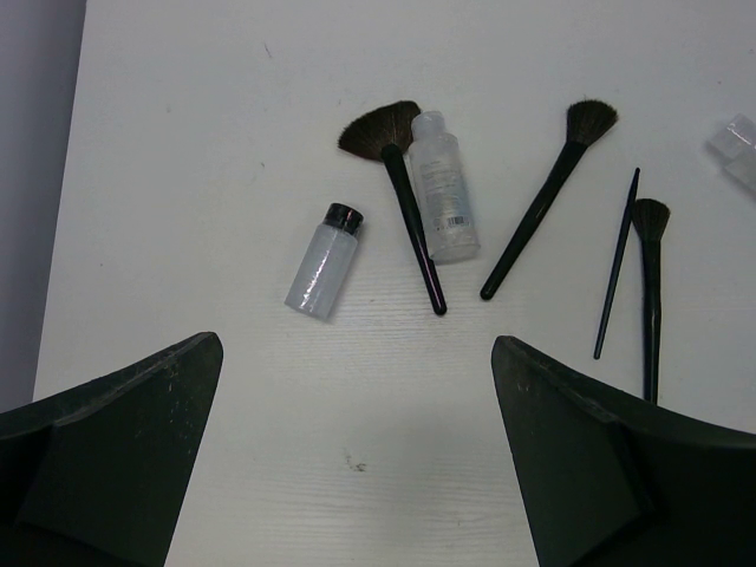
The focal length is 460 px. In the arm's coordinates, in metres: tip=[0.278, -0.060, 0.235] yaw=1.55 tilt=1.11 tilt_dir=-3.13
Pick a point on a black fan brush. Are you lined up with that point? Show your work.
Black fan brush: pixel (379, 136)
Spot straight below the gripper: (388, 373)
Error right in the picture ≈ -0.006 m
Error up in the picture ≈ 0.199 m
Picture right, in the arm's axes = (cos(yaw), sin(yaw)) = (cos(1.55), sin(1.55)) = (0.021, 1.000)
Picture up, in the arm's axes = (-sin(yaw), cos(yaw)) = (-1.000, 0.021)
Move = error right · picture right + error up · picture up = -0.006 · (0.021, 1.000) + 0.199 · (-1.000, 0.021) = (-0.199, -0.002) m
Goal = tip + move = (0.278, -0.060) + (-0.199, -0.002) = (0.079, -0.062) m
Distance to move = √((-0.199)² + (-0.002)²) = 0.199 m
Lined up (within 0.02 m)? 0.199 ≥ 0.02, so no
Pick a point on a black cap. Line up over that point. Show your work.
Black cap: pixel (343, 217)
Spot straight below the gripper: (388, 373)
Error right in the picture ≈ -0.033 m
Error up in the picture ≈ 0.118 m
Picture right, in the arm's axes = (cos(yaw), sin(yaw)) = (cos(1.55), sin(1.55)) = (0.021, 1.000)
Picture up, in the arm's axes = (-sin(yaw), cos(yaw)) = (-1.000, 0.021)
Move = error right · picture right + error up · picture up = -0.033 · (0.021, 1.000) + 0.118 · (-1.000, 0.021) = (-0.119, -0.031) m
Goal = tip + move = (0.278, -0.060) + (-0.119, -0.031) = (0.159, -0.091) m
Distance to move = √((-0.119)² + (-0.031)²) = 0.123 m
Lined up already (within 0.02 m)? 0.123 ≥ 0.02, so no
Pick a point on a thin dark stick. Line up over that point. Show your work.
Thin dark stick: pixel (633, 186)
Spot straight below the gripper: (388, 373)
Error right in the picture ≈ 0.200 m
Error up in the picture ≈ 0.148 m
Picture right, in the arm's axes = (cos(yaw), sin(yaw)) = (cos(1.55), sin(1.55)) = (0.021, 1.000)
Picture up, in the arm's axes = (-sin(yaw), cos(yaw)) = (-1.000, 0.021)
Move = error right · picture right + error up · picture up = 0.200 · (0.021, 1.000) + 0.148 · (-1.000, 0.021) = (-0.144, 0.203) m
Goal = tip + move = (0.278, -0.060) + (-0.144, 0.203) = (0.134, 0.143) m
Distance to move = √((-0.144)² + 0.203²) = 0.249 m
Lined up already (within 0.02 m)? 0.249 ≥ 0.02, so no
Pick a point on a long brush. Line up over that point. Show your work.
Long brush: pixel (592, 118)
Spot straight below the gripper: (388, 373)
Error right in the picture ≈ 0.169 m
Error up in the picture ≈ 0.204 m
Picture right, in the arm's axes = (cos(yaw), sin(yaw)) = (cos(1.55), sin(1.55)) = (0.021, 1.000)
Picture up, in the arm's axes = (-sin(yaw), cos(yaw)) = (-1.000, 0.021)
Move = error right · picture right + error up · picture up = 0.169 · (0.021, 1.000) + 0.204 · (-1.000, 0.021) = (-0.200, 0.173) m
Goal = tip + move = (0.278, -0.060) + (-0.200, 0.173) = (0.078, 0.113) m
Distance to move = √((-0.200)² + 0.173²) = 0.264 m
Lined up already (within 0.02 m)? 0.264 ≥ 0.02, so no
